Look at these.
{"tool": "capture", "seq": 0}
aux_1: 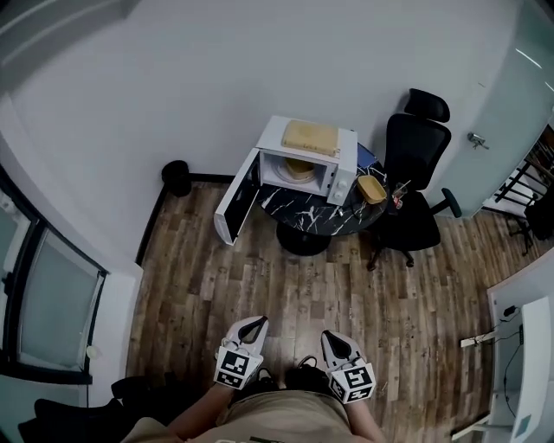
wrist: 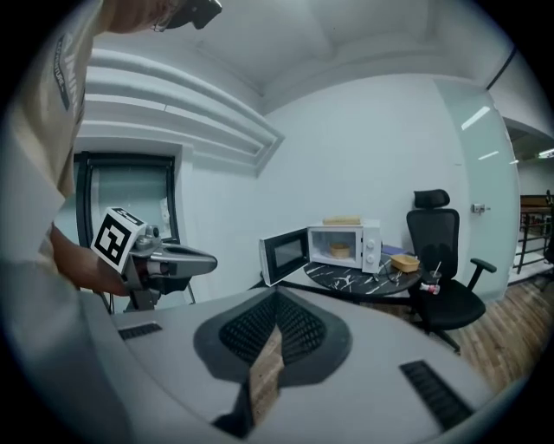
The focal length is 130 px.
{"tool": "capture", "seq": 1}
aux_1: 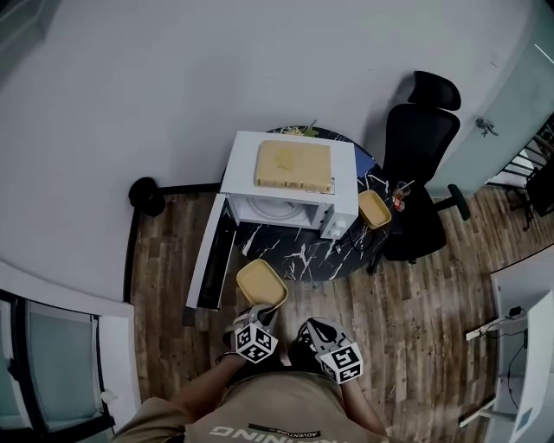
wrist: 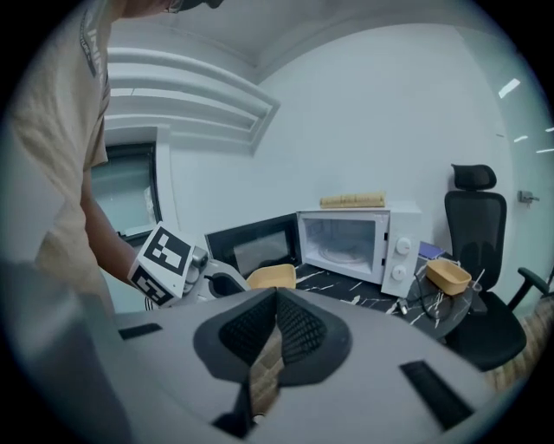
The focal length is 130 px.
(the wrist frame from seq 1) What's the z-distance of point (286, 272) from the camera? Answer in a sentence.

The depth is 35 cm.

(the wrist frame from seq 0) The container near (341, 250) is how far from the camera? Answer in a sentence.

I'd say 74 cm.

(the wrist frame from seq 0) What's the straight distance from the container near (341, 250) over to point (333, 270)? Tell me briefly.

~13 cm

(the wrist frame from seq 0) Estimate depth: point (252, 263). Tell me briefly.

Depth: 165 cm.

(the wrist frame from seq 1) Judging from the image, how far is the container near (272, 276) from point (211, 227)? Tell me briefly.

Looks like 100 cm.

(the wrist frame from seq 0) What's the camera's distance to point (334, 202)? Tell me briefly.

Somewhere near 122 cm.

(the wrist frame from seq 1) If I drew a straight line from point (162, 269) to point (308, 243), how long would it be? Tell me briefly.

53 cm

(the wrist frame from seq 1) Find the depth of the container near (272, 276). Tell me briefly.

Somewhere near 35 cm.

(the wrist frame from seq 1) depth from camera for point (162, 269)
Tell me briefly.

Roughly 11 cm from the viewpoint.

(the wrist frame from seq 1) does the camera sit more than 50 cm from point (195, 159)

Yes

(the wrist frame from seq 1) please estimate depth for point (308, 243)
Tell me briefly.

Maybe 57 cm.

